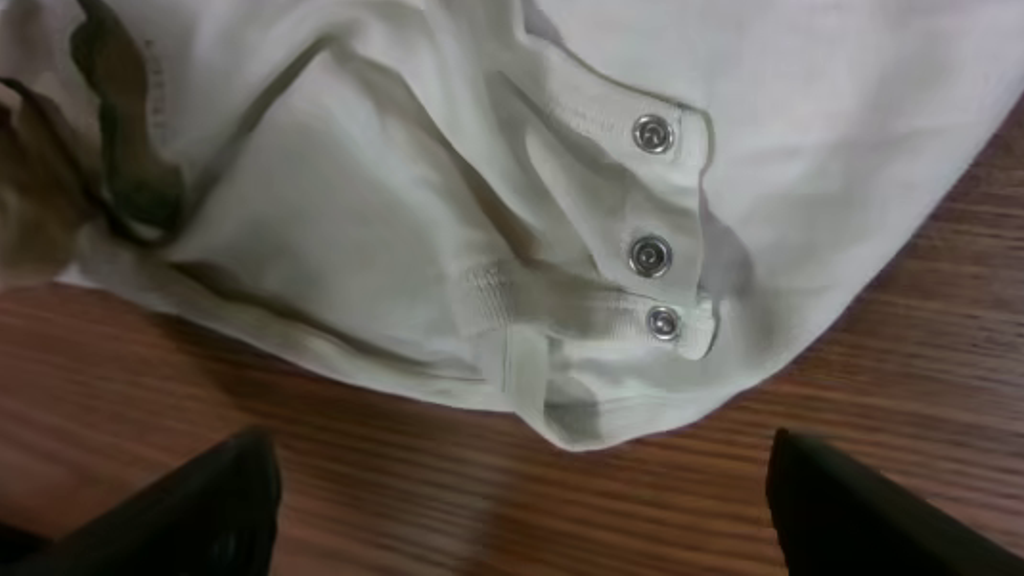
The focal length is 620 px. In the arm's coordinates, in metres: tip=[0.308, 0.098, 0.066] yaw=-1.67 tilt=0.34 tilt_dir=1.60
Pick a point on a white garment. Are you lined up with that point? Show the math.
White garment: at (418, 46)
Spot straight below the gripper: (631, 251)
Error right in the picture ≈ -0.060 m
Error up in the picture ≈ 0.043 m
Picture right, in the arm's axes = (cos(yaw), sin(yaw)) = (cos(-1.67), sin(-1.67)) = (-0.099, -0.995)
Picture up, in the arm's axes = (-sin(yaw), cos(yaw)) = (0.995, -0.099)
Move = error right × picture right + error up × picture up = -0.060 × (-0.099, -0.995) + 0.043 × (0.995, -0.099) = (0.049, 0.055) m
Target = tip + move = (0.308, 0.098) + (0.049, 0.055) = (0.357, 0.153) m
Distance to move = √(0.049² + 0.055²) = 0.074 m
Lined up (within 0.02 m)? 0.074 ≥ 0.02, so no
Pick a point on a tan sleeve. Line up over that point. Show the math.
Tan sleeve: at (10, 205)
Spot straight below the gripper: (631, 251)
Error right in the picture ≈ -0.213 m
Error up in the picture ≈ -0.017 m (measured parallel to the ground, though from here the point appears above the landing spot)
Picture right, in the arm's axes = (cos(yaw), sin(yaw)) = (cos(-1.67), sin(-1.67)) = (-0.099, -0.995)
Picture up, in the arm's axes = (-sin(yaw), cos(yaw)) = (0.995, -0.099)
Move = error right × picture right + error up × picture up = -0.213 × (-0.099, -0.995) + (-0.017) × (0.995, -0.099) = (0.004, 0.214) m
Target = tip + move = (0.308, 0.098) + (0.004, 0.214) = (0.312, 0.312) m
Distance to move = √(0.004² + 0.214²) = 0.214 m
Lined up before the move (within 0.02 m)? 0.214 ≥ 0.02, so no
